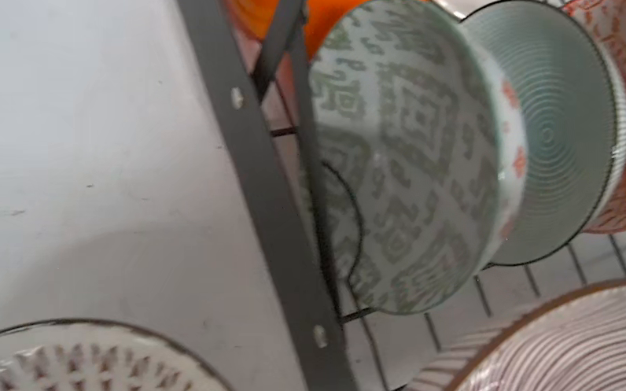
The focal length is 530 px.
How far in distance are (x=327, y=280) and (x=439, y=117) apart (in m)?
0.10

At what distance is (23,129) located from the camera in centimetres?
25.0

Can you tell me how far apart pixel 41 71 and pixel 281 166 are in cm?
13.9

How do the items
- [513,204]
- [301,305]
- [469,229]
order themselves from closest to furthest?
[513,204] → [301,305] → [469,229]

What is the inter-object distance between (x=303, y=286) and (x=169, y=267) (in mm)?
78

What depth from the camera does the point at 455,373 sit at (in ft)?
0.29

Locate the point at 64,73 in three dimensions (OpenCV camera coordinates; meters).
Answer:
(-0.115, -0.051, 0.267)

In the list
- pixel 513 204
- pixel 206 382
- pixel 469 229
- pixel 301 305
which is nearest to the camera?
pixel 206 382

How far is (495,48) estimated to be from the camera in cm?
25.9

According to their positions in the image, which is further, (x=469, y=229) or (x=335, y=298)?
(x=469, y=229)

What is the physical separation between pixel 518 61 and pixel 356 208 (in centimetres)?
9.8

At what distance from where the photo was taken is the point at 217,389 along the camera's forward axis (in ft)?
0.49

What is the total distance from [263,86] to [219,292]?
0.09 metres

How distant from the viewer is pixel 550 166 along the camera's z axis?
0.24 m

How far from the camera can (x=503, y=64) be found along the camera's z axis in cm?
26.0

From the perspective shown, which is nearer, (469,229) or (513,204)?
(513,204)

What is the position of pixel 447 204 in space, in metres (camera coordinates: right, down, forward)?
(0.064, 0.005, 0.249)

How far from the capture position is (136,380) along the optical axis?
0.551 feet

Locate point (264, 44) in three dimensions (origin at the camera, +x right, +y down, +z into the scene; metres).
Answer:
(-0.016, -0.048, 0.199)

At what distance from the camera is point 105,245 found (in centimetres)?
24.1

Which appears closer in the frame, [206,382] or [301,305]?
[206,382]

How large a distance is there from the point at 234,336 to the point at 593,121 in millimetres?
177

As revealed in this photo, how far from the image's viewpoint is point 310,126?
7.36 inches
